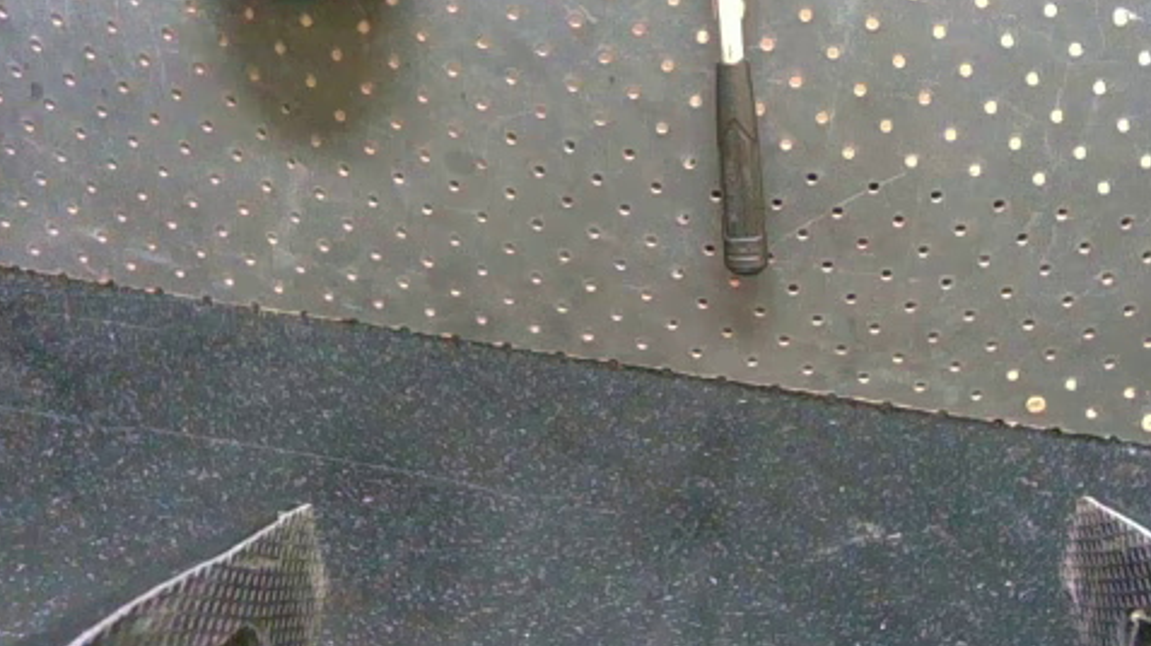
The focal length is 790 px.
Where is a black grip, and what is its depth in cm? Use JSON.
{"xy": [744, 249], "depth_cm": 32.6}
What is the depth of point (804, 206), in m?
0.331
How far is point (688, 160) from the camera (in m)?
0.329
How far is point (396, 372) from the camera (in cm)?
35.6
